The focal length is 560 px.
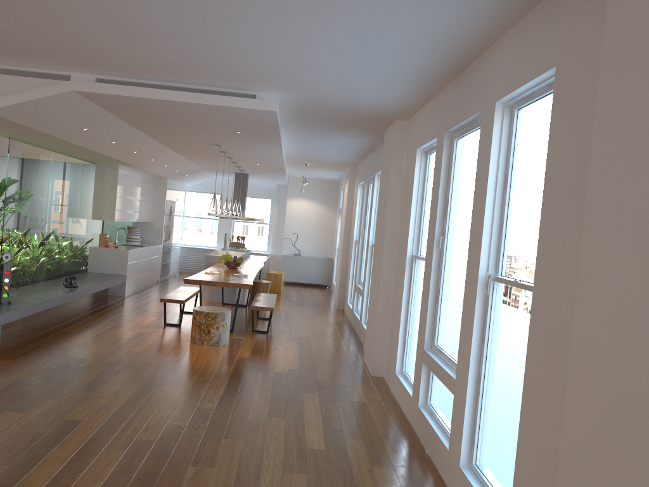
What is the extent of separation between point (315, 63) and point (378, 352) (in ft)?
10.3

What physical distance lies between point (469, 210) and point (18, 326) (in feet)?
18.0

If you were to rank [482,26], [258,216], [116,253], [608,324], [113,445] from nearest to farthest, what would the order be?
[608,324] < [482,26] < [113,445] < [116,253] < [258,216]

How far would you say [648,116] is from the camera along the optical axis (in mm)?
1586

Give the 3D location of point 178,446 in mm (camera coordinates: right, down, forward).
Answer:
(-966, 1339, 3716)

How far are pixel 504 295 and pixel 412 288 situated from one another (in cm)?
224

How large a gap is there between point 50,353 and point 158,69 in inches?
122

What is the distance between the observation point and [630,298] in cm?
159

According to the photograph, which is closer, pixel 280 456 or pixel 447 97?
pixel 280 456

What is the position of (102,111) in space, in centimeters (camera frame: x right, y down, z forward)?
(-231, -137, 587)

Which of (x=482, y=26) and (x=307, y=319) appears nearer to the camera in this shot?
(x=482, y=26)

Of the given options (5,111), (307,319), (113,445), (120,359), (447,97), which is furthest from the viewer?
(307,319)

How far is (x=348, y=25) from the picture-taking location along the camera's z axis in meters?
3.26

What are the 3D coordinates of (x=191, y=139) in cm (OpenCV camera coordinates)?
(-179, -139, 754)

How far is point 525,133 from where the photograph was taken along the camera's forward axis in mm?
3051

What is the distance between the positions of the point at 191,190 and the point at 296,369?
32.4 ft

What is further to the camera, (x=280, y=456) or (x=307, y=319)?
(x=307, y=319)

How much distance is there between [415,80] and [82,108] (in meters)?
3.33

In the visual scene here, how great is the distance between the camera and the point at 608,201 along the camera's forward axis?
5.74 feet

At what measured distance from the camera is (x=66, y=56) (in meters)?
4.53

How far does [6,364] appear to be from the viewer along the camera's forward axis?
5166 mm

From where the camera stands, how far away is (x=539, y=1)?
8.89 feet

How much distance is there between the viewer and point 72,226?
8.95 metres
